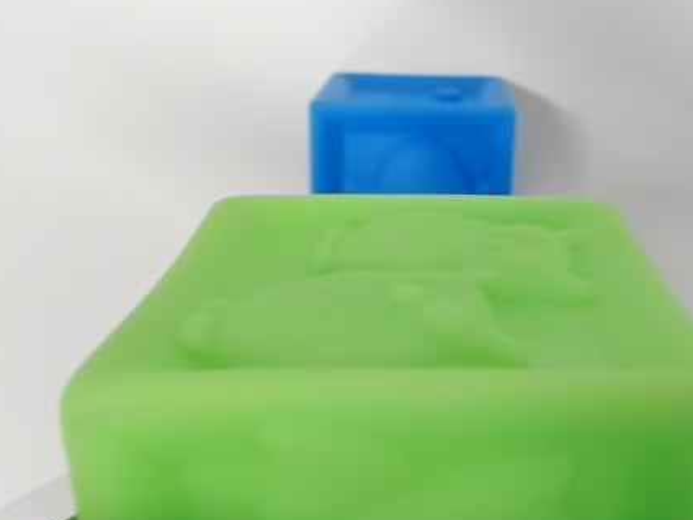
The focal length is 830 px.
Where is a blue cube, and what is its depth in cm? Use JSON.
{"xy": [389, 133], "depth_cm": 21.9}
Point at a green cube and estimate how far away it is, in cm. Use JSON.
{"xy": [469, 406], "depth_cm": 6.9}
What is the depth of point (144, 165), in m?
0.272
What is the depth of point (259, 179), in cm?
27.3
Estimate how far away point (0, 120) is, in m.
0.268
